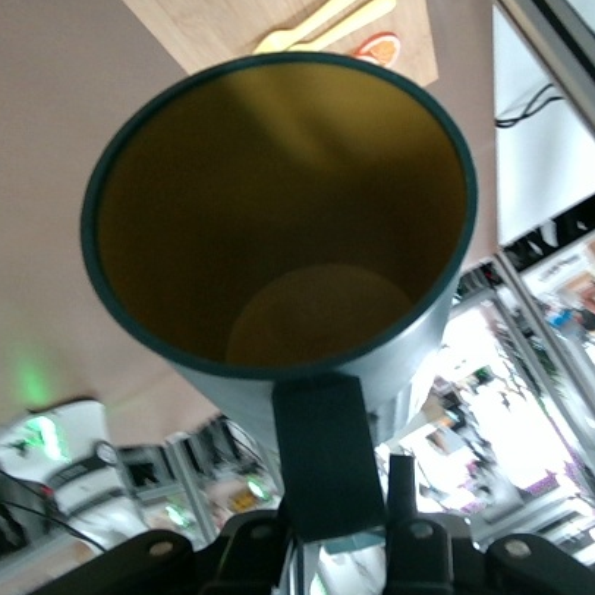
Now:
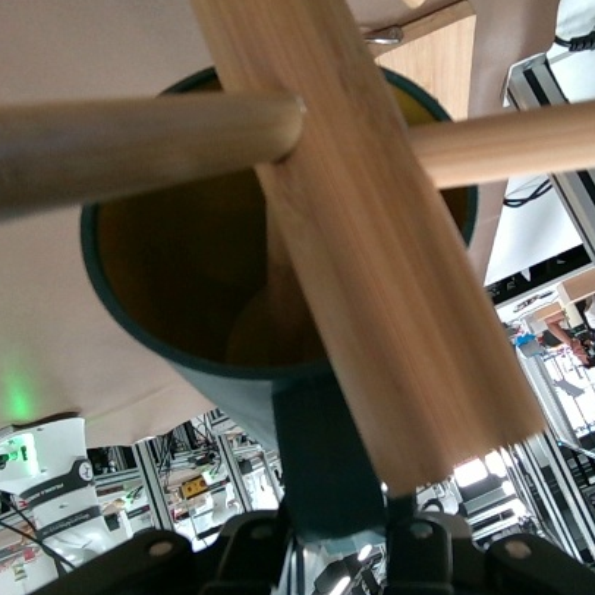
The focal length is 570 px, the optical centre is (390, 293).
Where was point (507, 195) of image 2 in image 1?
[498, 115]
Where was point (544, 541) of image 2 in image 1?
on the gripper
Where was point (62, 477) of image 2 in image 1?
[83, 460]
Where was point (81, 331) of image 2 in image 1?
[67, 284]
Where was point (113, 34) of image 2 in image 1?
out of view
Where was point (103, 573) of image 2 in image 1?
on the gripper
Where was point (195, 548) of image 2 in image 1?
on the gripper
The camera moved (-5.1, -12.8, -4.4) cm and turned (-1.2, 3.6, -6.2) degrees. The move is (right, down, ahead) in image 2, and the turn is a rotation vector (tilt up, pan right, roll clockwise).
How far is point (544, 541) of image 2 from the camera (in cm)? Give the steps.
Match in image 1: it moves with the camera, so can't triangulate
Depth: about 11.2 cm
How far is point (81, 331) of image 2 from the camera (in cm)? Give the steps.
Match in image 1: (67, 284)
Lens distortion: small
With the camera's turn undone = (67, 284) rotated by (1.2, -3.6, 6.2) degrees = (21, 233)
Parallax in y = 233 - 331 = -98 px
Pixels from centre = 233 - 293 = -60 px
Depth = (focal length * move down - pixels from centre * move ahead) / parallax = (570 * (-12.8) - (-60) * (-4.4)) / (-98) = (-7296 - 264) / (-98) = -7560 / (-98) = 77.1 cm
